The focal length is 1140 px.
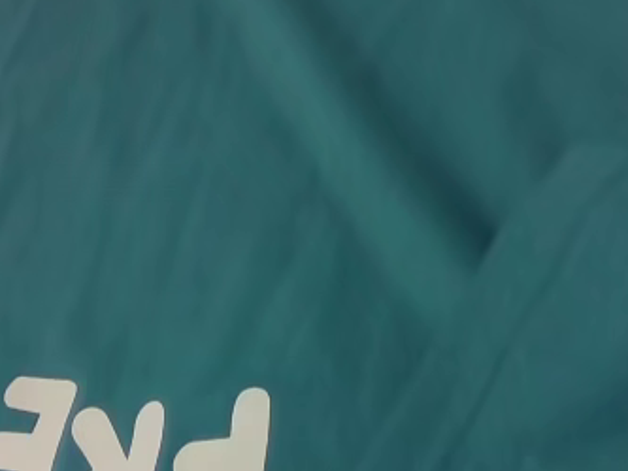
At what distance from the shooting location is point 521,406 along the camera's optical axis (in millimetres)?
284

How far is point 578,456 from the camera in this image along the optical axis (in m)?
0.272

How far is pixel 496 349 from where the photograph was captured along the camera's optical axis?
0.294 m

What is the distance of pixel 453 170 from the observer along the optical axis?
34.0cm

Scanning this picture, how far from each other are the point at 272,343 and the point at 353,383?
0.033 metres

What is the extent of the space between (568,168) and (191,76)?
0.559 feet

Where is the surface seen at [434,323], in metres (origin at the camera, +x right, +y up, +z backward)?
(0.033, -0.024, -0.314)

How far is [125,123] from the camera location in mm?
429

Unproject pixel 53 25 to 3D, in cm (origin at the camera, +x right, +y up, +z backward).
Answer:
(-10.9, 8.7, -48.5)

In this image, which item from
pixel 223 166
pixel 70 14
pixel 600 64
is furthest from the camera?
pixel 70 14

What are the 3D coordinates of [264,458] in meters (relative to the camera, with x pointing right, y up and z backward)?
(-0.014, -0.063, -0.318)

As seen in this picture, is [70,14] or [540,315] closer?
[540,315]

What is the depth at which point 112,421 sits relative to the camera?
353mm

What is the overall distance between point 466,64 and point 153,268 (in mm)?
121

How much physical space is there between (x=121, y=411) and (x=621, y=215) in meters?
0.164

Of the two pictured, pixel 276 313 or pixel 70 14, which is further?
pixel 70 14

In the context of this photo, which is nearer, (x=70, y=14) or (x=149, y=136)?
(x=149, y=136)

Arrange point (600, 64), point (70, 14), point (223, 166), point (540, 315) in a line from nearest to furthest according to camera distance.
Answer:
point (540, 315), point (600, 64), point (223, 166), point (70, 14)

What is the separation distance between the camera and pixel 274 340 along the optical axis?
13.38 inches

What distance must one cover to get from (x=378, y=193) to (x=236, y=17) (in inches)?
4.60

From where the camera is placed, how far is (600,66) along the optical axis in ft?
1.111

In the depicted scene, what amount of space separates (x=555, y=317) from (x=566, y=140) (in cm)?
6.6

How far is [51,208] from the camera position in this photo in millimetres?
422
